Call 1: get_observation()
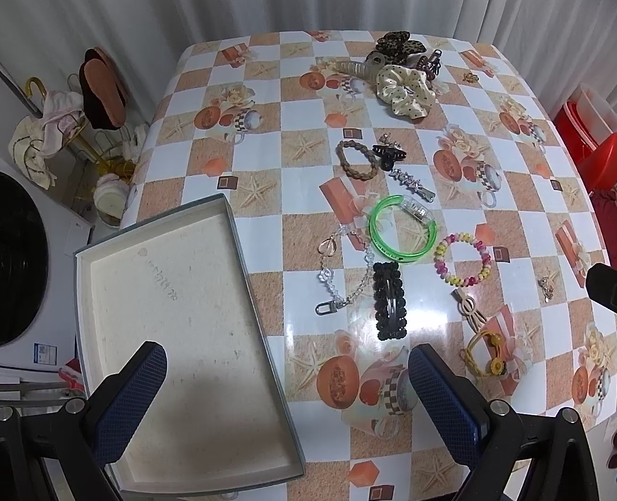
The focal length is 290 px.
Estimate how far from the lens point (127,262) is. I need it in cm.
30.3
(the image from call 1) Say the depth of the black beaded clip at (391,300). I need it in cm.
28.6
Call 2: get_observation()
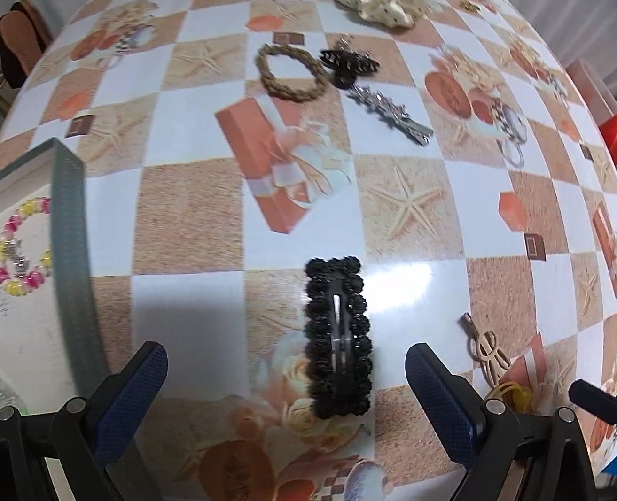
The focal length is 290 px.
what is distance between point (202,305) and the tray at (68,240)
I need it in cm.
8.6
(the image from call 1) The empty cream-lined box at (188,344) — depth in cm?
26.9
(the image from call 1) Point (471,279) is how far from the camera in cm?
29.0
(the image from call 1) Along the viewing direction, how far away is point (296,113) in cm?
38.8
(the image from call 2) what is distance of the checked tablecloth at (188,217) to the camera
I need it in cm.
14.8
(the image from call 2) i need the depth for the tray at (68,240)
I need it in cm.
11.8
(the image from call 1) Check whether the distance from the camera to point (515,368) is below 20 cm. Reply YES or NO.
NO
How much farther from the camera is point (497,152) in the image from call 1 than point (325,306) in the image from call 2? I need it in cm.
21.8
